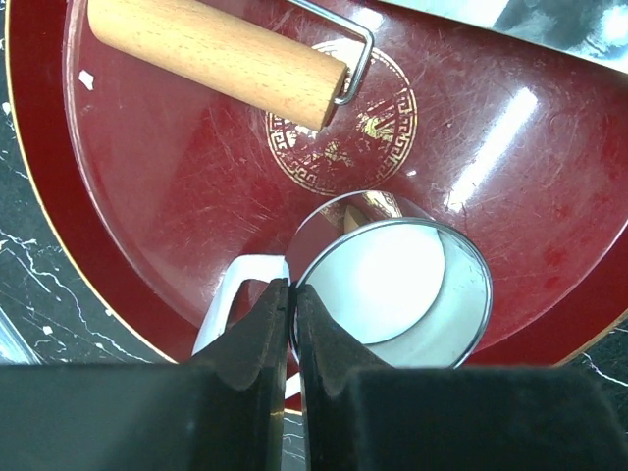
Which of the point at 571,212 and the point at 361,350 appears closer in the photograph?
the point at 361,350

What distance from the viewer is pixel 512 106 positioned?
187mm

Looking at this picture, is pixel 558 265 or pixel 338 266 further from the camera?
pixel 558 265

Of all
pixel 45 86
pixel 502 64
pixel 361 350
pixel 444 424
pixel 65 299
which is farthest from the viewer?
pixel 65 299

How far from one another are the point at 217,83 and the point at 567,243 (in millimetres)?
176

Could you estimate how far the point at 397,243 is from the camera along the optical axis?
14.4cm

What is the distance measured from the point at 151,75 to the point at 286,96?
0.077m

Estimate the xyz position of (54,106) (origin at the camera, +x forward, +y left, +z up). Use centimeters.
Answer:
(20.7, 13.1, 6.5)

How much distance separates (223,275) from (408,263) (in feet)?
0.388

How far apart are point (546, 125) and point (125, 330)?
25.1 centimetres

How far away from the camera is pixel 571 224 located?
0.201 m

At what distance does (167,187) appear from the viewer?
0.219 meters

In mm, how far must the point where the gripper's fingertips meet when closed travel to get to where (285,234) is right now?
73

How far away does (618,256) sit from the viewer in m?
0.197

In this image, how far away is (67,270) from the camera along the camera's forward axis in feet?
0.807

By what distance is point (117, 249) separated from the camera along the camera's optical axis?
233 mm

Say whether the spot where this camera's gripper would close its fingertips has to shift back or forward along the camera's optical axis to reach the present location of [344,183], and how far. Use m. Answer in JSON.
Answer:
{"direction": "forward", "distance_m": 0.058}

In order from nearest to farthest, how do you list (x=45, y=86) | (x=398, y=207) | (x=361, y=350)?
(x=361, y=350), (x=398, y=207), (x=45, y=86)

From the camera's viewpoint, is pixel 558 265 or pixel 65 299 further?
pixel 65 299

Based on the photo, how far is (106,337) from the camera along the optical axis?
0.847ft

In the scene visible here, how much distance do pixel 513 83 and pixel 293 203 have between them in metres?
0.111

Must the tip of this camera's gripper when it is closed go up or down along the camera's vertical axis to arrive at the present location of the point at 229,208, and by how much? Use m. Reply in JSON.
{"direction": "up", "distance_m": 0.033}

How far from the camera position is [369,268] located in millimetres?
149

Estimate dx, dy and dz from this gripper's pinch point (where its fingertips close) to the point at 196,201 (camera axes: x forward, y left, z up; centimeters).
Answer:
(7.1, 5.3, 3.7)

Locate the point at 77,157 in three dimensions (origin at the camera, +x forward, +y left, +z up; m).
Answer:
(0.219, 0.125, 0.041)

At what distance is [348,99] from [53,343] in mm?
238

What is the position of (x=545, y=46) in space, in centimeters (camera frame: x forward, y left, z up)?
(16.2, -8.7, 7.1)
